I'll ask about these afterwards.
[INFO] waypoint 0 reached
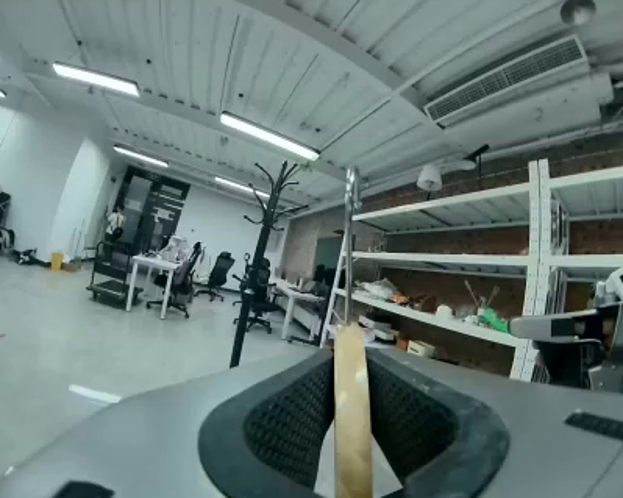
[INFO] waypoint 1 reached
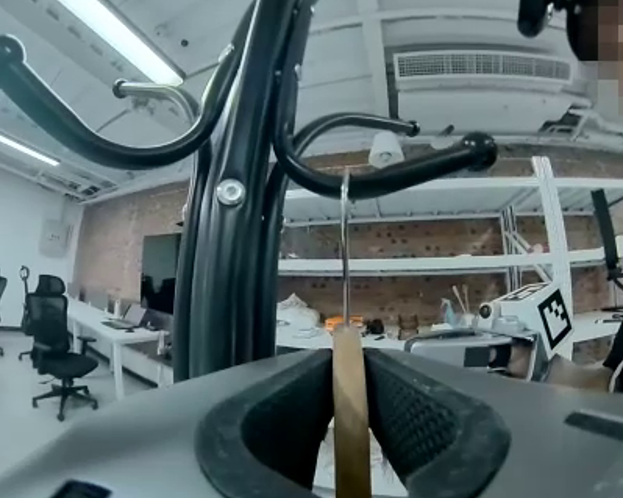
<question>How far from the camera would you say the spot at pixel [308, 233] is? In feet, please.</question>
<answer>6.7 ft</answer>
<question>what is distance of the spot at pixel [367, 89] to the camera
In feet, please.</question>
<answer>5.5 ft</answer>
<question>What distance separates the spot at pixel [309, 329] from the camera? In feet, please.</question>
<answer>4.6 ft</answer>
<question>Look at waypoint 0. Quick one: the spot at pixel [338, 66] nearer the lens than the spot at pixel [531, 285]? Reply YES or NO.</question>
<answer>NO</answer>
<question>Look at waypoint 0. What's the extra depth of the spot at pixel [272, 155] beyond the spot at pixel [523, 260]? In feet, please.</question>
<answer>9.7 ft</answer>
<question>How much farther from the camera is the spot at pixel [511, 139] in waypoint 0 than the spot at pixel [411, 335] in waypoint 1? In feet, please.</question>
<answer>1.2 ft</answer>
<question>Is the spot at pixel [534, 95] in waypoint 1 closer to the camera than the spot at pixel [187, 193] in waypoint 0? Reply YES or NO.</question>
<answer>YES</answer>
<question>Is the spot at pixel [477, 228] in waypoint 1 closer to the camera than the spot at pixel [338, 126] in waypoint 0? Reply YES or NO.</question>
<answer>YES</answer>
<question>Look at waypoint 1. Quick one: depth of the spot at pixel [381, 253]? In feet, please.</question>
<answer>5.9 ft</answer>
